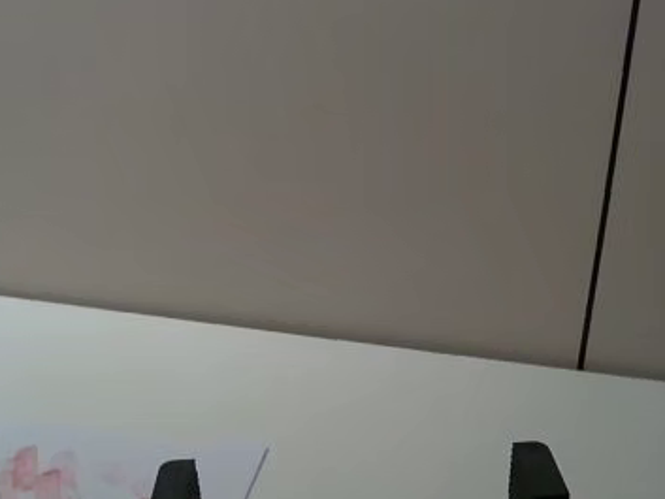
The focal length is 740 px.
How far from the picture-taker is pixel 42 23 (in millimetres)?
551

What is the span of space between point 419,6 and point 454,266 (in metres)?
0.18

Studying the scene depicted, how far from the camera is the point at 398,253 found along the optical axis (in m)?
0.54

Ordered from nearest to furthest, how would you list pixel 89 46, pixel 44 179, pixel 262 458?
pixel 262 458, pixel 89 46, pixel 44 179

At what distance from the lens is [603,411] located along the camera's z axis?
18.87 inches

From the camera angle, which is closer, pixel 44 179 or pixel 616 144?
pixel 616 144

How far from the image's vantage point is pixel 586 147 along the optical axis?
1.564ft

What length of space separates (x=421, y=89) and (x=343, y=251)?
0.431ft

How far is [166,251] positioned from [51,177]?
0.361ft

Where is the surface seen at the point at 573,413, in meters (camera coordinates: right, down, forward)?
(0.158, 0.108, 0.480)

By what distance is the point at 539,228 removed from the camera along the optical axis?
505 millimetres

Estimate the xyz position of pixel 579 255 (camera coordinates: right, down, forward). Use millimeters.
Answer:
(168, 4, 504)

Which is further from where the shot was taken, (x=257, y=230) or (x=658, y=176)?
(x=257, y=230)

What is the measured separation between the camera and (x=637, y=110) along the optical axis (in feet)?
1.51

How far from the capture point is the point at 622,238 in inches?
19.33

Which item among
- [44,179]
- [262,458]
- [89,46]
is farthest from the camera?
[44,179]

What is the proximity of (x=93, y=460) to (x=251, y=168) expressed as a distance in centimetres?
23.1

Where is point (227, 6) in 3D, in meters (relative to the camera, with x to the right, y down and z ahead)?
(-0.071, -0.164, 0.509)

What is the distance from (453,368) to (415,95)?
0.19 metres

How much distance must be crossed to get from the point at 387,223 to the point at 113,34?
0.781 ft

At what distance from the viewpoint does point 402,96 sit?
1.634 ft

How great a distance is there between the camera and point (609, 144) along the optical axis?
472 mm

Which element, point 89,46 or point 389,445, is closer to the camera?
point 389,445
